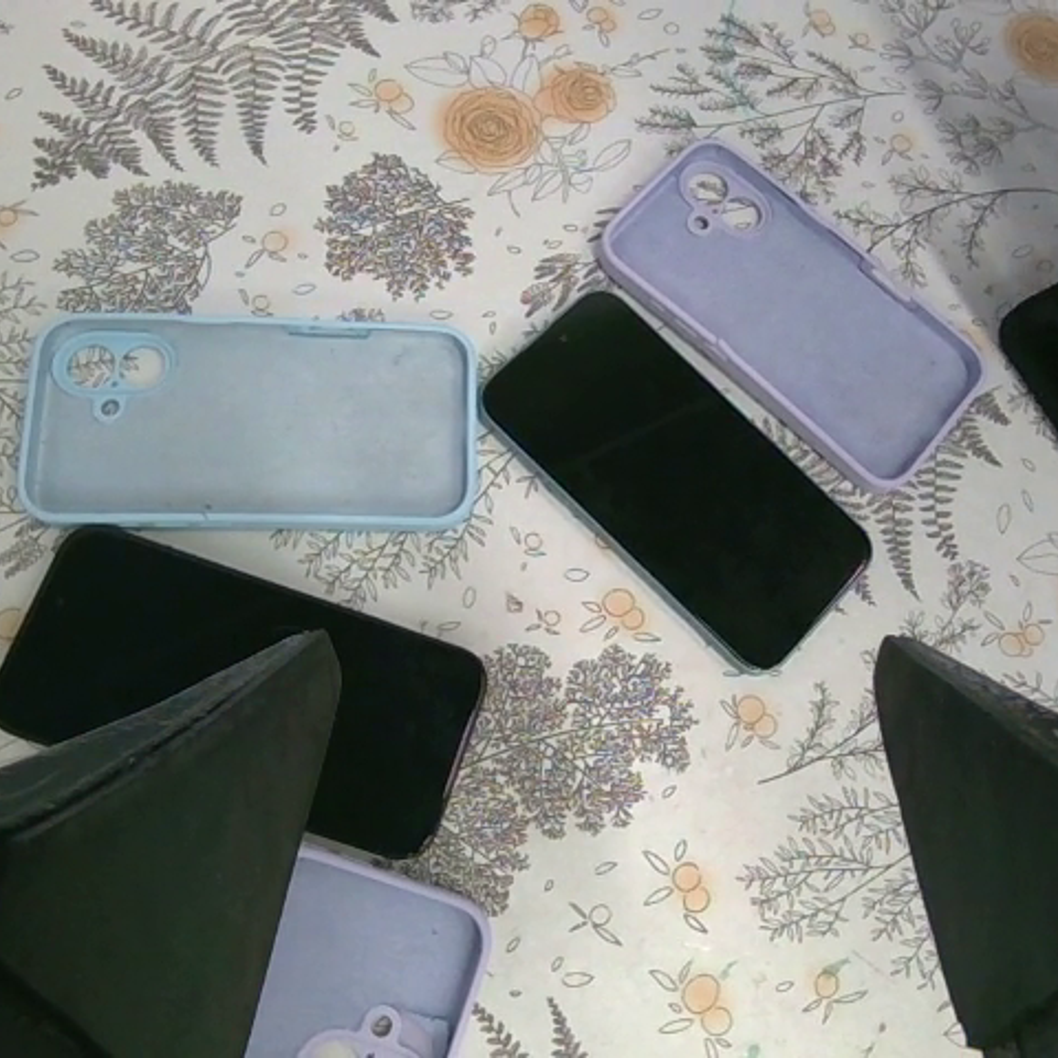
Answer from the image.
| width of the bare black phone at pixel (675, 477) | 2.8 in |
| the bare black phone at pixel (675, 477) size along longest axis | 5.7 in |
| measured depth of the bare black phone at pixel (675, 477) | 13.6 in |
